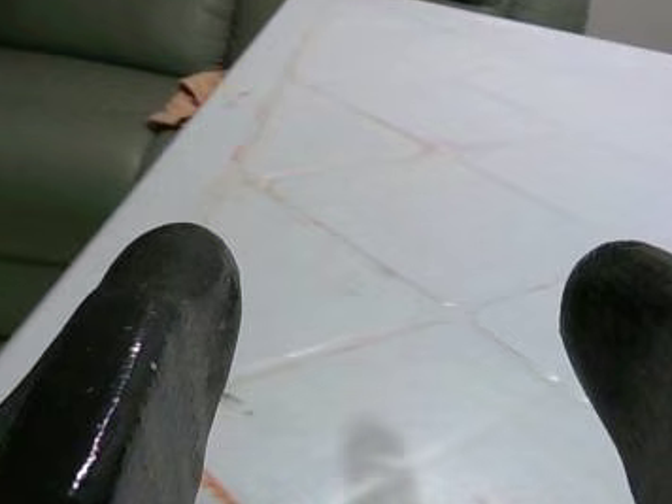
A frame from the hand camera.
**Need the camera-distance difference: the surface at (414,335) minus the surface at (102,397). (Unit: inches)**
approximately 7.6 inches

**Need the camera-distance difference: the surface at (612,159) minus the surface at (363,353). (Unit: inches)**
approximately 7.6 inches

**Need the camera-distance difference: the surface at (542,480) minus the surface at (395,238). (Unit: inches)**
approximately -4.1 inches

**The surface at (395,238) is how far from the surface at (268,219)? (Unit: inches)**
approximately 2.1 inches

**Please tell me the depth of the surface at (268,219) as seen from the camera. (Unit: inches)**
approximately 12.3 inches

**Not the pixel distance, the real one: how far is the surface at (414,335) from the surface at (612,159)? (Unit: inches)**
approximately 9.4 inches

